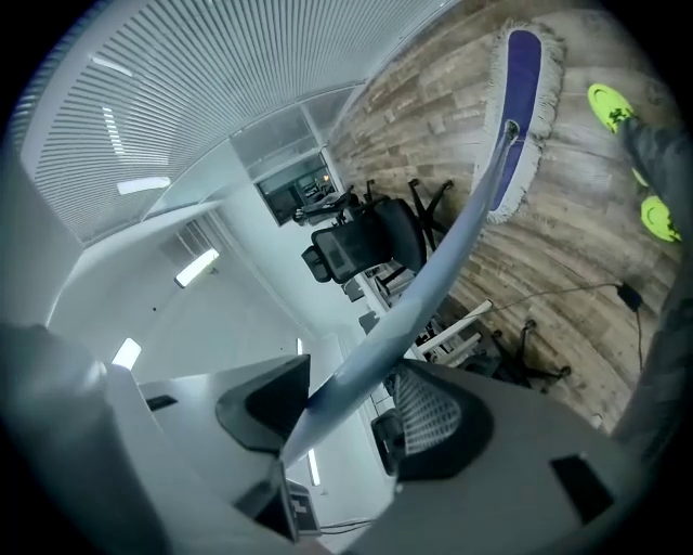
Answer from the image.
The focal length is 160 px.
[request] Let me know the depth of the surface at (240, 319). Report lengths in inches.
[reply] Approximately 138.9 in.
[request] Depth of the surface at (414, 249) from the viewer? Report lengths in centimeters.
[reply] Approximately 111.7 cm.
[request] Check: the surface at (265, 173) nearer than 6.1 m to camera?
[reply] Yes.
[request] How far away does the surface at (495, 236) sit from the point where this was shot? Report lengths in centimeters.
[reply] Approximately 87.1 cm.
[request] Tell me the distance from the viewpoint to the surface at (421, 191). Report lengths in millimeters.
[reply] Approximately 1373 mm.
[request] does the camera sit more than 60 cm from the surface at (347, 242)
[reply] Yes.
